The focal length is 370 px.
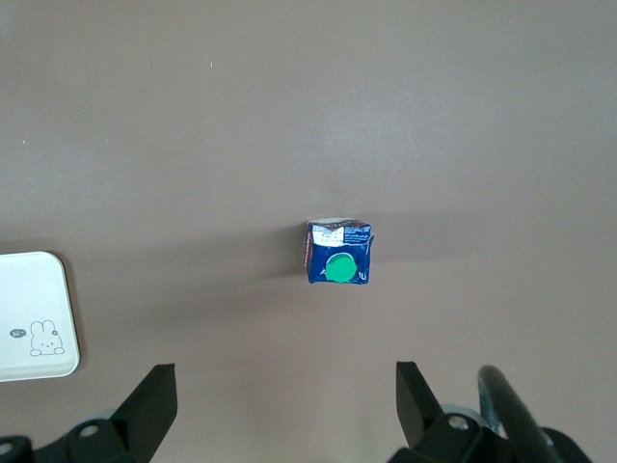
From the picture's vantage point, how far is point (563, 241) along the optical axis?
23.99 inches

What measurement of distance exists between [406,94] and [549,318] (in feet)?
1.466

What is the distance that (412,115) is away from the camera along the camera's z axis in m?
0.582

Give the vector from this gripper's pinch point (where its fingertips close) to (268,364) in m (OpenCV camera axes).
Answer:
(-0.062, 0.168, 0.482)

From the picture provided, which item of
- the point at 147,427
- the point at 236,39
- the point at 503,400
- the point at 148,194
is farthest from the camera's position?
the point at 148,194

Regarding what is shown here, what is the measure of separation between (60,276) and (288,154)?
432 millimetres

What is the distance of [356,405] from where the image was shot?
0.656 m

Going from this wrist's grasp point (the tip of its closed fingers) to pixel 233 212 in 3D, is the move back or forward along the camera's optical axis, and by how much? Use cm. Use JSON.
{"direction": "forward", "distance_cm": 44.4}

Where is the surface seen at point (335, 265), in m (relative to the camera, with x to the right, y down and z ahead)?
(0.027, 0.036, 0.409)

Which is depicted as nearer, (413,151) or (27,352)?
(413,151)

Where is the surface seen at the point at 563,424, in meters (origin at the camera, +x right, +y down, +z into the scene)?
(0.450, 0.342, 0.659)

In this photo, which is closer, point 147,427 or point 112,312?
point 147,427

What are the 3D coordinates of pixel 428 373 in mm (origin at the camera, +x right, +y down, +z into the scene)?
(205, 245, 646)

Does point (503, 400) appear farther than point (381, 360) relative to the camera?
No

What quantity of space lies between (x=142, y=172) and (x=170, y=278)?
17.9cm

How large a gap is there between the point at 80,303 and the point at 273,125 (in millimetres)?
444

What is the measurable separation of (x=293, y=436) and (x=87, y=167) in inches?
22.83

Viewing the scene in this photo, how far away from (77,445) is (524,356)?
711 mm

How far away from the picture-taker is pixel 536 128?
0.583 metres

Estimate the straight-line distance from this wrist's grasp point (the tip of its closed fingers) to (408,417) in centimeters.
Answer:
5.4

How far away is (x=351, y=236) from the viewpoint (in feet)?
1.343

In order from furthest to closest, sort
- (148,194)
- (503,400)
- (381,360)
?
(381,360), (148,194), (503,400)

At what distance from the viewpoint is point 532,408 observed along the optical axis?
25.77 inches

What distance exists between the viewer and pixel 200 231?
2.010 ft

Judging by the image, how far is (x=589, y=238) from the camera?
60.8 centimetres

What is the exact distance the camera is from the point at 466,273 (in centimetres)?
61.9

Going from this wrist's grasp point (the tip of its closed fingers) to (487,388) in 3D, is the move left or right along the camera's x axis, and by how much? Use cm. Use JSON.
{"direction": "right", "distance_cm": 9.2}
